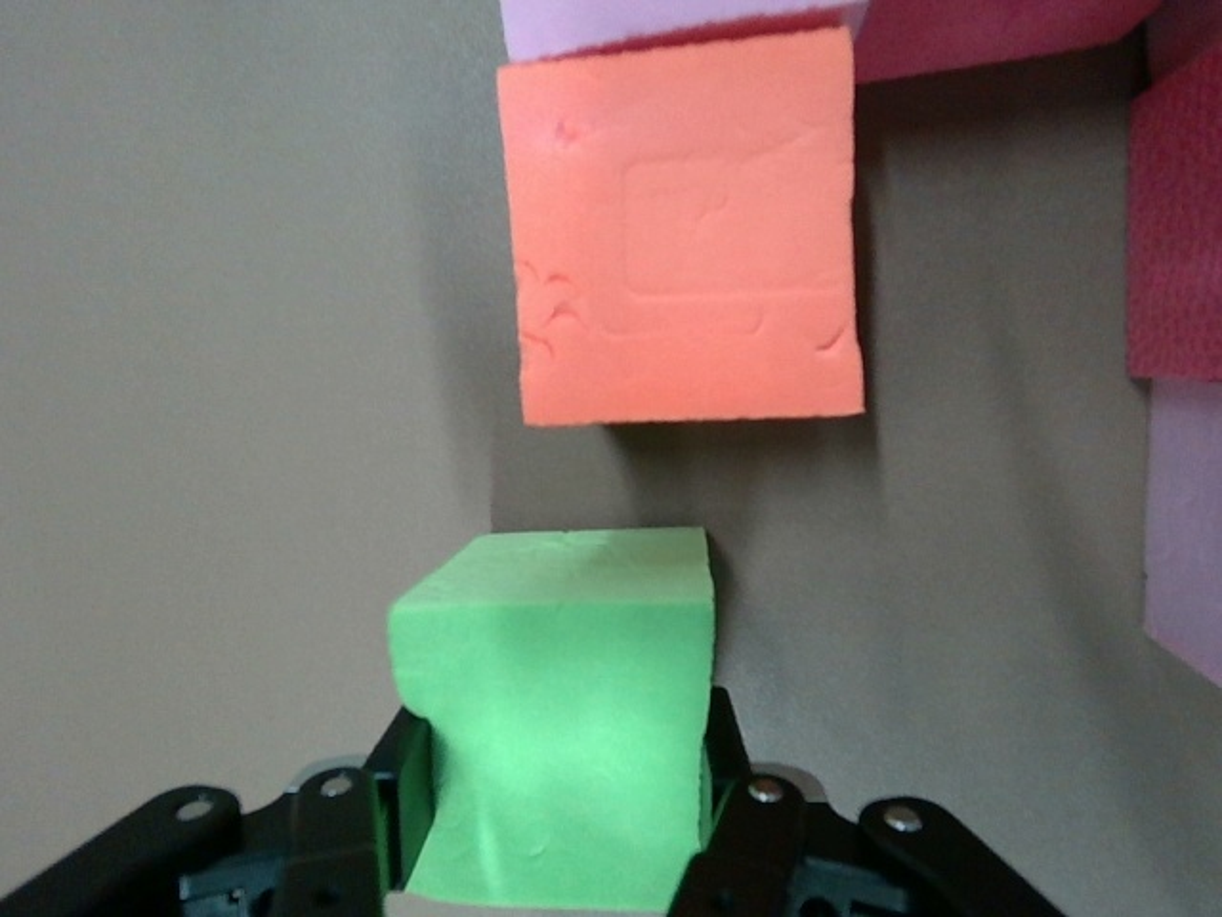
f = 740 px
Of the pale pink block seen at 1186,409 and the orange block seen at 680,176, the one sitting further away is the pale pink block.
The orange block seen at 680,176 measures 5.7 cm across.
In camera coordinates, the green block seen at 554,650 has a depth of 12.7 cm.
